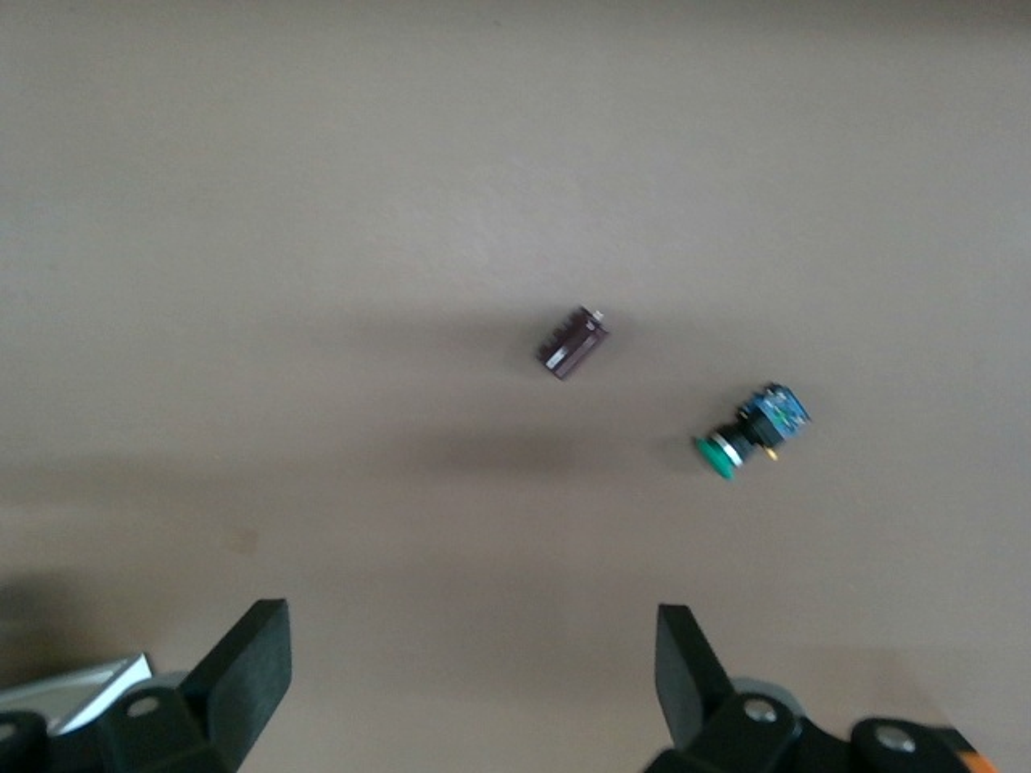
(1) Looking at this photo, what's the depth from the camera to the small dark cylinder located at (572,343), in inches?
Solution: 17.9 inches
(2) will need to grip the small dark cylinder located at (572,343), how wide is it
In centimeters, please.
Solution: 3.1 centimeters
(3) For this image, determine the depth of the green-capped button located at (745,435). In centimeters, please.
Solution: 46.8 centimeters
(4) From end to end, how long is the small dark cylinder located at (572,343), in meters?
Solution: 0.057 meters
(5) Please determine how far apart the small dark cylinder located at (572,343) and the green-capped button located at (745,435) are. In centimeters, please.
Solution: 14.8 centimeters
